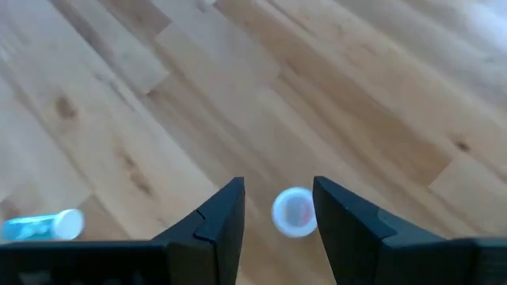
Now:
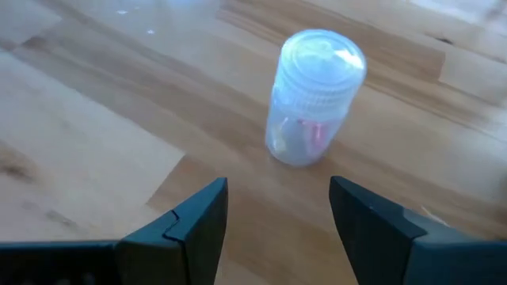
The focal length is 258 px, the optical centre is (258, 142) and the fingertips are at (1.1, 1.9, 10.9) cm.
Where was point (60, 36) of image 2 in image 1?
[166, 90]
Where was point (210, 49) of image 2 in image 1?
[260, 121]
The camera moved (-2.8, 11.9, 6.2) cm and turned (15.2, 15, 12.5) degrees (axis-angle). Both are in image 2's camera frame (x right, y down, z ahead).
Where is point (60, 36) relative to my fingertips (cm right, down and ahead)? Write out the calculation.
In image 1: (166, 90)
Lens distortion: small
Without the rotation = (166, 90) rotated by (-15.2, -15, -12.5) degrees = (78, 189)
Shift in y = 189 - 36 = 153 px
Pixels from centre = 189 - 142 = 47 px
Depth = (focal length * move down - pixels from centre * move ahead) / shift = (258 * 11.9 - 47 * 6.2) / 153 = (3070.2 - 291.4) / 153 = 2778.8 / 153 = 18.2 cm
Right of the camera ≈ -14.2 cm
Down from the camera ≈ -7.7 cm
From the fingertips = (right, down, depth) - fingertips = (-14.2, -7.7, 18.2) - (1.1, 1.9, 10.9) = (-15.3, -9.6, 7.3) cm
Would the fingertips close on that exact spot? no
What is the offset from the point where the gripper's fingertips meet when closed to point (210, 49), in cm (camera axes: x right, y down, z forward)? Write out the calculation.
In image 1: (260, 121)
Lens distortion: small
Without the rotation = (260, 121) rotated by (-15.2, -15, -12.5) degrees = (194, 198)
Shift in y = 198 - 49 = 149 px
Pixels from centre = 198 - 142 = 56 px
Depth = (focal length * move down - pixels from centre * move ahead) / shift = (258 * 11.9 - 56 * 6.2) / 149 = (3070.2 - 347.2) / 149 = 2723 / 149 = 18.3 cm
Right of the camera = (x - centre x) * depth / focal length = (210 - 258) * 18.3 / 258 = -3.4 cm
Down from the camera = (y - centre y) * depth / focal length = (49 - 142) * 18.3 / 258 = -6.6 cm
From the fingertips = (right, down, depth) - fingertips = (-3.4, -6.6, 18.3) - (1.1, 1.9, 10.9) = (-4.5, -8.5, 7.4) cm
Would the fingertips close on that exact spot? no
